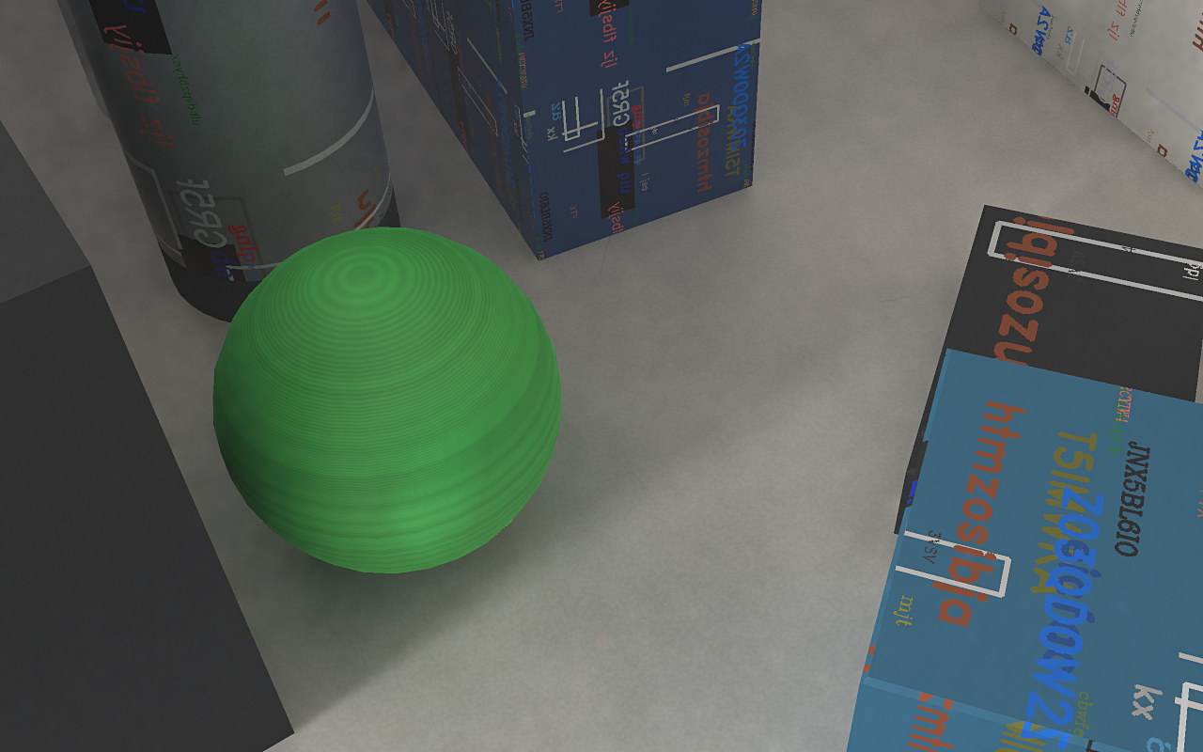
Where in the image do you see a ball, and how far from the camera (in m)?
(386, 399), 0.233 m

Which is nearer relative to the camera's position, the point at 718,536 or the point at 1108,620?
the point at 1108,620

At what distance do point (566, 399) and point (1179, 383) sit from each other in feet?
0.423

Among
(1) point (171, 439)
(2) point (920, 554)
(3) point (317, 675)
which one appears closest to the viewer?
(2) point (920, 554)

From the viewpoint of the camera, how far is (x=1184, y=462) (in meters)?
0.198

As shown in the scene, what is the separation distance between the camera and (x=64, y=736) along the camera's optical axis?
0.716 feet

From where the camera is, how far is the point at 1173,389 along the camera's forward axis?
0.902ft

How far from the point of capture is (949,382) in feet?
0.691

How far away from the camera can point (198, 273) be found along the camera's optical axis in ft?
1.048

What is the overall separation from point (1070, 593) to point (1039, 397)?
3.5cm

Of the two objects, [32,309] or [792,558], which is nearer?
[32,309]

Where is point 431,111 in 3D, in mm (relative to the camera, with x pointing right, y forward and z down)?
(-48, 383, -74)

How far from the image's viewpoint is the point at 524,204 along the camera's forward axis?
1.088 ft

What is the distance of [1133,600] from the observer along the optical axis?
0.601 ft

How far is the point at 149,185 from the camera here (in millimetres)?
305

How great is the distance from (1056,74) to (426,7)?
17.5 centimetres

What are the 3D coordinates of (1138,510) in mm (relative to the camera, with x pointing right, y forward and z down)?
(76, 193, 19)

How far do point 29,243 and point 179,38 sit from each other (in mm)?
111
